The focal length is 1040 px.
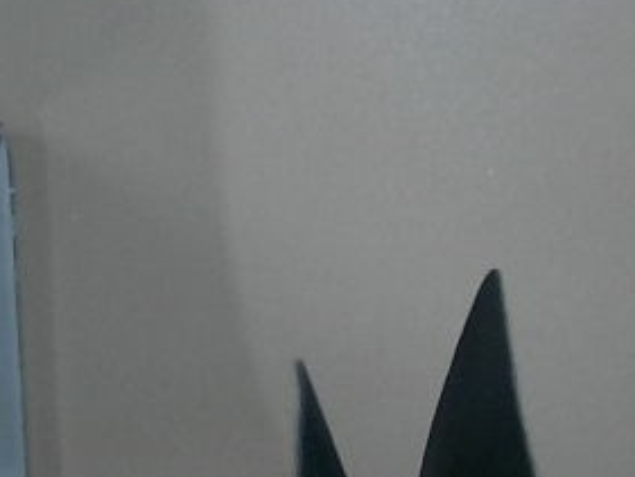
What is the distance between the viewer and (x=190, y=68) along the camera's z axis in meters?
0.39

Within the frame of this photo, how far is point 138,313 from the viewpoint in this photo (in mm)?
377

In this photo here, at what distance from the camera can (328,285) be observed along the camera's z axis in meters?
0.38

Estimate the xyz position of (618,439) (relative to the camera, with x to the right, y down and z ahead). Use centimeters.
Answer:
(11.1, 7.4, 38.1)

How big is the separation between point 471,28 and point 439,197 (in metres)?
0.06

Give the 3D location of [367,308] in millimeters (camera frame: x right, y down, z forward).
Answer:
(18, 26, 382)

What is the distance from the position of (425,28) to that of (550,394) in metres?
0.14

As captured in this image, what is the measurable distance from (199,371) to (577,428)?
141 mm

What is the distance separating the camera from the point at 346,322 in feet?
1.25

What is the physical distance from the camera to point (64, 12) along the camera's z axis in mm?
386

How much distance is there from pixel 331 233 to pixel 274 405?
66 millimetres

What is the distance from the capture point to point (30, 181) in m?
0.38

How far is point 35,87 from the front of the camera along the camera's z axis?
0.38 metres

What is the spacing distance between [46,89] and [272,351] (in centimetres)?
12.5

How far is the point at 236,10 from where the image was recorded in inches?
15.33

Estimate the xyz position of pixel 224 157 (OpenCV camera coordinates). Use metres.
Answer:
(-0.034, -0.029, 0.384)

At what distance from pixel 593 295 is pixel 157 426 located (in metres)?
0.17

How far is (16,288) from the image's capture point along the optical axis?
376mm
